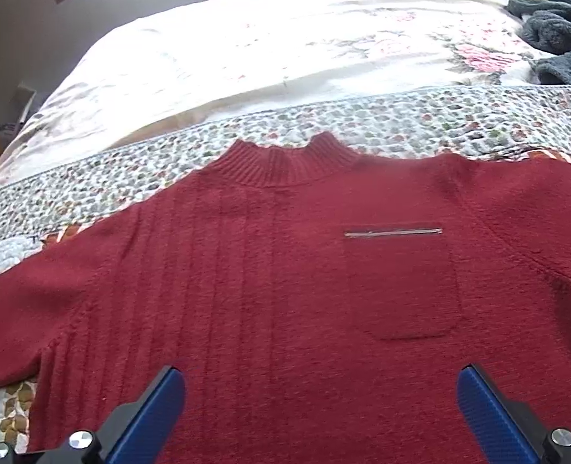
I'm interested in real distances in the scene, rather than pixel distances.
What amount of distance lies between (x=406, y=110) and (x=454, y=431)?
386 millimetres

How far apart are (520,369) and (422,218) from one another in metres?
0.155

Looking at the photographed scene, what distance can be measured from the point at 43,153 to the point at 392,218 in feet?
2.261

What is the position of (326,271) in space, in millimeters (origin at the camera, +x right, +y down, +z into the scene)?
(32, 31, 265)

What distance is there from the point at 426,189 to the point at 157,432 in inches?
11.93

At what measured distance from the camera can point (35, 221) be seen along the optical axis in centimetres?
40.3

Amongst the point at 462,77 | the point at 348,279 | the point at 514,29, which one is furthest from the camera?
the point at 514,29

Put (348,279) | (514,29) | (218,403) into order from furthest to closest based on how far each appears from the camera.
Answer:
1. (514,29)
2. (348,279)
3. (218,403)

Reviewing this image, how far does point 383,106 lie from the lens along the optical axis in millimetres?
430

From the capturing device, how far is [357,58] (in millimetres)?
550

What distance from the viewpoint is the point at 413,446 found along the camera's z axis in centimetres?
16.7

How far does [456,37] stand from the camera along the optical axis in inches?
22.23

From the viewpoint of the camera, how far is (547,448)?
5.0 centimetres

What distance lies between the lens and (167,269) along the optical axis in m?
0.295

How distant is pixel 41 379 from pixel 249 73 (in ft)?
1.818

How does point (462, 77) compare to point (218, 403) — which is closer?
point (218, 403)

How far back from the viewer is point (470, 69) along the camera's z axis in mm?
458

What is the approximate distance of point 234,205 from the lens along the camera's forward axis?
0.337 metres

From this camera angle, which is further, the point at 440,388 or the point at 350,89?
the point at 350,89

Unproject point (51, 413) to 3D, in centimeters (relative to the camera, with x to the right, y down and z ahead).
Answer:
(-20.2, 14.2, 20.4)

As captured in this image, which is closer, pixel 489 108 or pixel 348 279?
pixel 348 279

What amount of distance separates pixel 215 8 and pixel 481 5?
2.695 ft

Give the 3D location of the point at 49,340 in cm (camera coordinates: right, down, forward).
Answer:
(-22.5, 9.2, 25.1)
